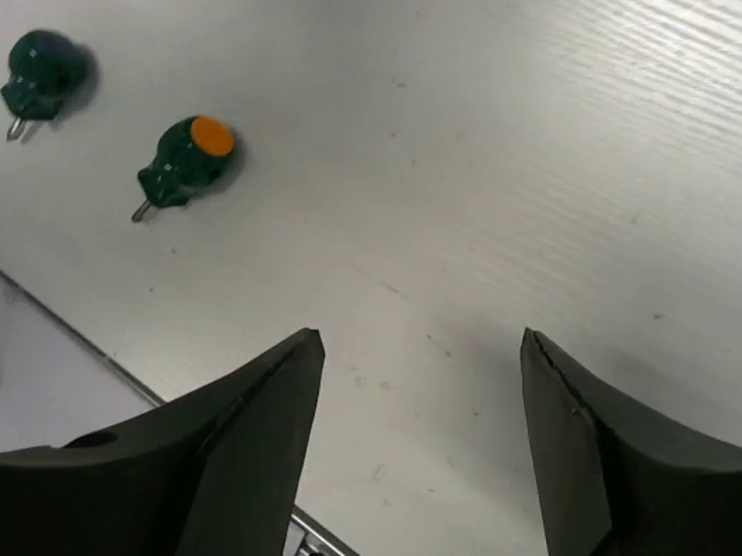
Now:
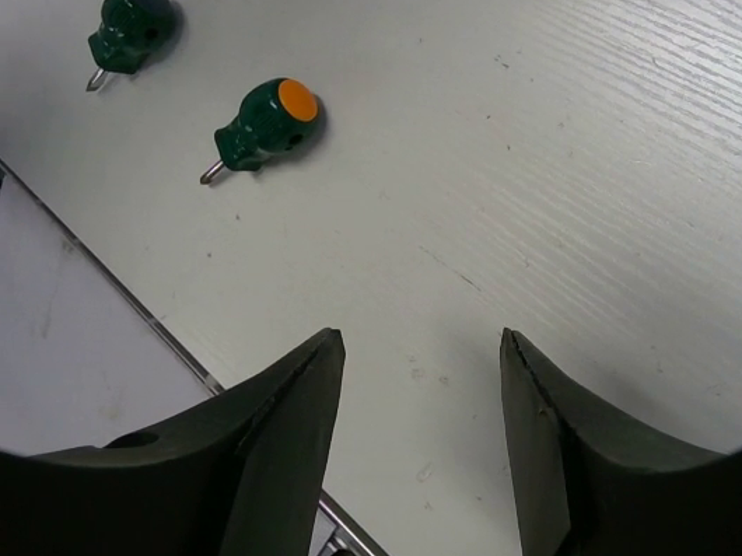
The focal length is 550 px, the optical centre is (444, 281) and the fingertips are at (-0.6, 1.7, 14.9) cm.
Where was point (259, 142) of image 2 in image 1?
[180, 179]
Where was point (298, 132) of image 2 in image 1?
[216, 167]
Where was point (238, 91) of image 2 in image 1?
[157, 130]
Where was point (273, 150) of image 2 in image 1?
[196, 185]
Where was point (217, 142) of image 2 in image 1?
[141, 182]
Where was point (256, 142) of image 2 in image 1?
[177, 179]
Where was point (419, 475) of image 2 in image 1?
[374, 475]
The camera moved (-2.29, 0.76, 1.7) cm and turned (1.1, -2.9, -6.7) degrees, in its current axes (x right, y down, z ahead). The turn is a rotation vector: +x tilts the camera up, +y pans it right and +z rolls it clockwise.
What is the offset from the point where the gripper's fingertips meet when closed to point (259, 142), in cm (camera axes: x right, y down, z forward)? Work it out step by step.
In image 1: (180, 179)
Lens distortion: small
Without the rotation = (180, 179) rotated by (-1.1, 2.9, 6.7) degrees = (227, 164)
Parallax in x = 227 - 259 = -32 px
Pixels from centre = 227 - 444 = -217 px
Depth = (focal length * move right - pixels from centre * move ahead) / parallax = (550 * (-2.29) - (-217) * 1.7) / (-32) = (-1259.5 - (-368.9)) / (-32) = -890.6 / (-32) = 27.8 cm
Right of the camera = (x - centre x) * depth / focal length = (259 - 444) * 27.8 / 550 = -9.4 cm
Down from the camera = (y - centre y) * depth / focal length = (142 - 281) * 27.8 / 550 = -7.0 cm
From the fingertips = (right, down, depth) - fingertips = (-9.4, -7.0, 27.8) - (-0.6, 1.7, 14.9) = (-8.8, -8.7, 12.9) cm
Between the fingers? no
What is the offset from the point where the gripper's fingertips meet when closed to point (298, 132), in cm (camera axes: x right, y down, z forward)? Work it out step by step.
In image 1: (216, 167)
Lens distortion: small
Without the rotation = (216, 167) rotated by (-1.1, 2.9, 6.7) degrees = (263, 156)
Parallax in x = 263 - 298 = -35 px
Pixels from centre = 263 - 444 = -181 px
Depth = (focal length * move right - pixels from centre * move ahead) / parallax = (550 * (-2.29) - (-181) * 1.7) / (-35) = (-1259.5 - (-307.7)) / (-35) = -951.8 / (-35) = 27.2 cm
Right of the camera = (x - centre x) * depth / focal length = (298 - 444) * 27.2 / 550 = -7.2 cm
Down from the camera = (y - centre y) * depth / focal length = (132 - 281) * 27.2 / 550 = -7.4 cm
From the fingertips = (right, down, depth) - fingertips = (-7.2, -7.4, 27.2) - (-0.6, 1.7, 14.9) = (-6.6, -9.1, 12.3) cm
Between the fingers? no
